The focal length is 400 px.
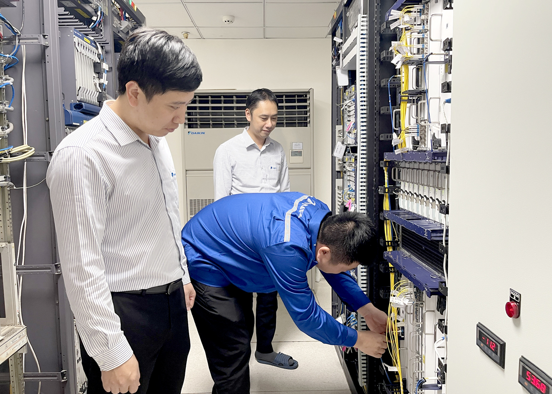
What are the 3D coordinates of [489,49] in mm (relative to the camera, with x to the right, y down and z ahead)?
(495, -341, 936)

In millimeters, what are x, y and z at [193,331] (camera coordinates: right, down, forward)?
(-650, 1063, 3197)

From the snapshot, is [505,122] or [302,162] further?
[302,162]

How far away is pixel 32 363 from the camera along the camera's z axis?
1.96 metres

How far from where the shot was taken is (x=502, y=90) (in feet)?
2.91

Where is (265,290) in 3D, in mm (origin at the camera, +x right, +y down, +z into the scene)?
(-43, 387, 1666)

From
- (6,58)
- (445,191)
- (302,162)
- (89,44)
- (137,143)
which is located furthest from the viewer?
(302,162)

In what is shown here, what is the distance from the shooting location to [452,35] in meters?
1.15

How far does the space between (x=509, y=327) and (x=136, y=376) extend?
89cm

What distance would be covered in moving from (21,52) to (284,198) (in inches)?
54.3

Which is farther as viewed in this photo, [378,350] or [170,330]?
[378,350]

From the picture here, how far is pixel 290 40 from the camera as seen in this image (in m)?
4.41

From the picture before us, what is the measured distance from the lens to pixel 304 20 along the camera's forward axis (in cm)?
379

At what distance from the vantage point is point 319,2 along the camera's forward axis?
3.40 meters

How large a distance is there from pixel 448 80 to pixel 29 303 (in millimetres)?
2062

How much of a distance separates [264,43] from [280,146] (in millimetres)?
2001

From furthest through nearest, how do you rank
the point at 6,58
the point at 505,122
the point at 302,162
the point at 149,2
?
the point at 302,162 > the point at 149,2 > the point at 6,58 > the point at 505,122

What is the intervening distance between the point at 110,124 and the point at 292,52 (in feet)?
12.1

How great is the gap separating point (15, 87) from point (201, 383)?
1.86 m

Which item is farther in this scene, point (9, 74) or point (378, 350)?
point (9, 74)

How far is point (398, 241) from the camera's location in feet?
6.00

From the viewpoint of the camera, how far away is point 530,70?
0.79 metres

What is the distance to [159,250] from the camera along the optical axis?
1.15 m
